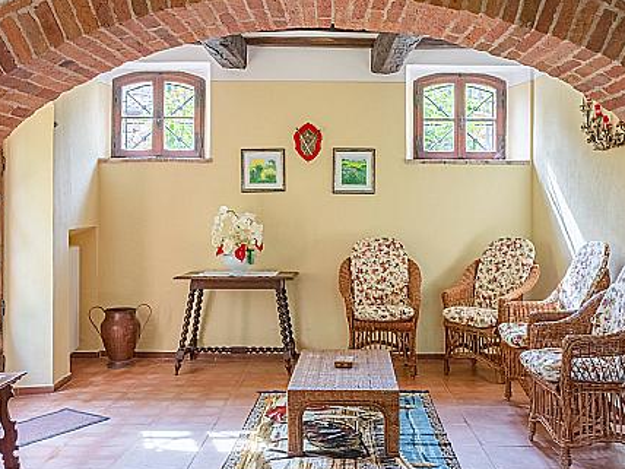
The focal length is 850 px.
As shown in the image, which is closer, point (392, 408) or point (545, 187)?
point (392, 408)

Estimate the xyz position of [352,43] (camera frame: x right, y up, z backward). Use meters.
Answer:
(0.35, 1.66, -7.30)

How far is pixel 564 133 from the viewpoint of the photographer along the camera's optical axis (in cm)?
676

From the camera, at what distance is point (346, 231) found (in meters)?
7.82

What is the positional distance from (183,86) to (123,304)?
210 centimetres

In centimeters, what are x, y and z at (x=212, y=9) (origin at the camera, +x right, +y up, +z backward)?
(-38, 85, -319)

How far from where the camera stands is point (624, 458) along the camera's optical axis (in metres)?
4.73

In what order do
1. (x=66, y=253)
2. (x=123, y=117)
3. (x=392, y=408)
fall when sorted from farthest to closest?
(x=123, y=117) > (x=66, y=253) > (x=392, y=408)

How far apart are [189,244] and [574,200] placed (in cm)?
347

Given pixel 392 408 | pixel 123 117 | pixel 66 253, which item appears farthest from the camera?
pixel 123 117

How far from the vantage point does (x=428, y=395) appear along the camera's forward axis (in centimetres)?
630

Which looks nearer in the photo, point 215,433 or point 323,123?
point 215,433

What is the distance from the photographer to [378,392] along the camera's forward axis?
4.52 metres

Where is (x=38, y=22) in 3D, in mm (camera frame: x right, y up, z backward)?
(-998, 772, -3090)

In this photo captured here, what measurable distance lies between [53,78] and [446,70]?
5.13 m

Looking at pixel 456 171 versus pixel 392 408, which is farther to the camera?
pixel 456 171

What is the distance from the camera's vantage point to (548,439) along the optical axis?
5103mm

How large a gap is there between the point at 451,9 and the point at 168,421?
11.6 feet

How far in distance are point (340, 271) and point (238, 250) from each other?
910 mm

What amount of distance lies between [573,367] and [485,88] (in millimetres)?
3968

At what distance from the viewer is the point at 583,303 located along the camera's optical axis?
5.64 m

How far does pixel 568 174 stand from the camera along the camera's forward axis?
21.9ft

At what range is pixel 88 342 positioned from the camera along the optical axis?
7.86m
